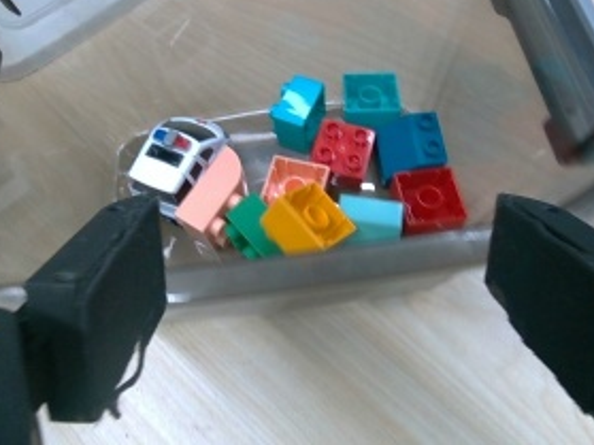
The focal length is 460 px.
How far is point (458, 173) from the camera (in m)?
0.248
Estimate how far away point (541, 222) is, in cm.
8.2
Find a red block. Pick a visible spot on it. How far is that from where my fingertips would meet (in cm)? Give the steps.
Where the fingertips would meet: at (321, 216), depth ≈ 11.2 cm
Red block: at (343, 145), depth ≈ 26.1 cm
Ahead = object depth − fingertip depth = 26.1 − 11.2 = 14.9 cm
Right of the fingertips ≈ 2.5 cm
Down from the fingertips ≈ -3.1 cm
Total distance = √(ahead² + right² + down²) = √(14.9² + 2.5² + (-3.1)²) = 15.4 cm
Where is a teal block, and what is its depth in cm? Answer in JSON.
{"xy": [373, 216], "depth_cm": 23.5}
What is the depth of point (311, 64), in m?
0.318
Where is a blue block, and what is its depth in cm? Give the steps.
Position in the image: (409, 137)
Opposite edges: (379, 156), (442, 134)
Size in pixels = √((442 − 379)² + (156 − 134)²) = 67 px
Physical size ≈ 3.5 cm
Depth = focal length × physical size ÷ size in pixels = 460 × 3.5 ÷ 67 = 24.0 cm
